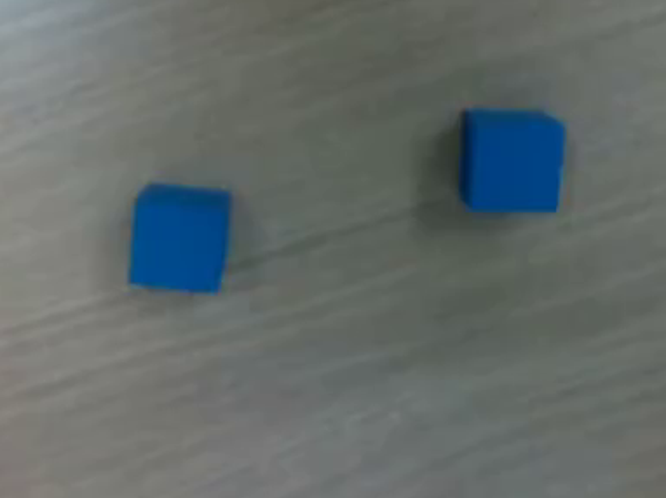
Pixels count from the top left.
The blue cube at 180,230: how wide in centimetres? Roughly is fine. Answer in JSON. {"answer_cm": 3}
Depth reading at the blue cube at 180,230 in centimetres? Roughly is fine. Answer in JSON. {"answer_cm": 30}
